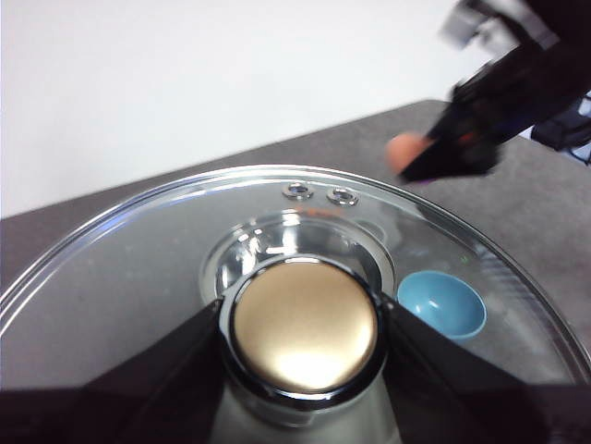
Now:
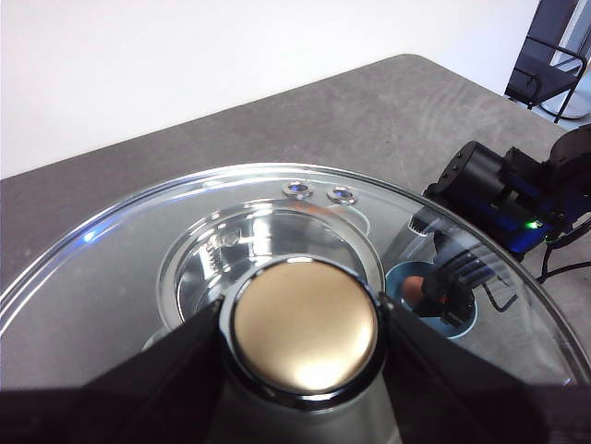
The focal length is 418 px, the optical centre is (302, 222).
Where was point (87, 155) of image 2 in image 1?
[141, 183]
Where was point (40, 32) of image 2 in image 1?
[112, 76]
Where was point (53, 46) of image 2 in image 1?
[121, 88]
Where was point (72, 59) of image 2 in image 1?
[136, 99]
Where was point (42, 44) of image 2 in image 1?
[112, 86]
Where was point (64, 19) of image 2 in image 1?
[132, 66]
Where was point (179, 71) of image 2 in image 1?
[224, 111]
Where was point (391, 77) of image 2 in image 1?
[415, 118]
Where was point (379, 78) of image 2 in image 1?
[404, 119]
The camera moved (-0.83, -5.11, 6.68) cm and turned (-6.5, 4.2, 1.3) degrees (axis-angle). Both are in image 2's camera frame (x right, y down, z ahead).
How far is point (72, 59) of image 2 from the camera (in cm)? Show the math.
Match in image 1: (136, 99)
Lens distortion: small
Without the rotation = (136, 99) rotated by (6.5, -4.2, -1.3) degrees = (88, 45)
Disparity in x = 88 - 72 = 16 px
Pixels from centre = 88 - 302 = -214 px
Depth = (focal length * move right - pixels from centre * move ahead) / disparity = (418 * (-0.83) - (-214) * 6.68) / 16 = (-346.94 - (-1429.52)) / 16 = 1082.58 / 16 = 67.7 cm
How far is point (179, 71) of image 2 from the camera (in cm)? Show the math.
Match in image 1: (224, 111)
Lens distortion: small
Without the rotation = (224, 111) rotated by (6.5, -4.2, -1.3) degrees = (185, 58)
Disparity in y = 58 - 71 = -13 px
Pixels from centre = 58 - 222 = -164 px
Depth = (focal length * move down - pixels from centre * move ahead) / disparity = (418 * (-5.11) - (-164) * 6.68) / (-13) = (-2135.98 - (-1095.52)) / (-13) = -1040.46 / (-13) = 80.0 cm
